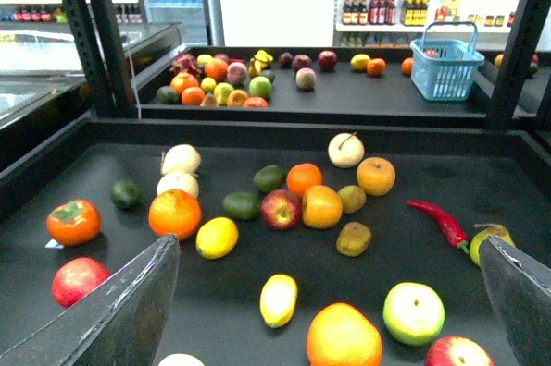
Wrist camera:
Where's the orange at 344,344 relative to the claw, left or right?
Right, I think.
how far till the fingertips are even with the orange at 344,344
No need to be exact.
About 204 mm.
In the image, to point at the orange at 344,344, up or down for the end effector?
Shift down.
